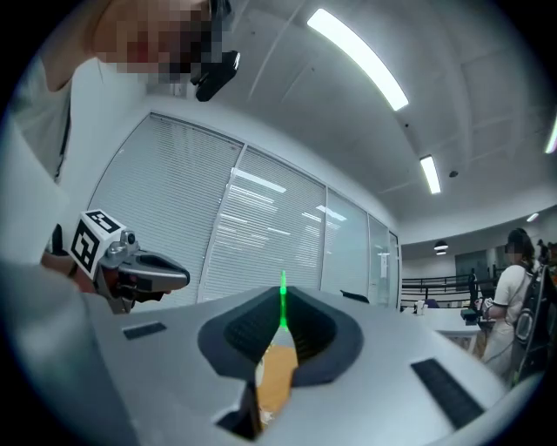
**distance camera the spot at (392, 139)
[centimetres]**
~174 centimetres

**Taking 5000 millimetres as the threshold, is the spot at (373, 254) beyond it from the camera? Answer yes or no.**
no

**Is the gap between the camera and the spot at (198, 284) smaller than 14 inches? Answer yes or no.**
no

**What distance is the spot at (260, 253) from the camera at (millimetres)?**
~1049 millimetres

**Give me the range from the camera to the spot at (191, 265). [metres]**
~0.79 metres

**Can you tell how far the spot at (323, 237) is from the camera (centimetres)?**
~142 centimetres

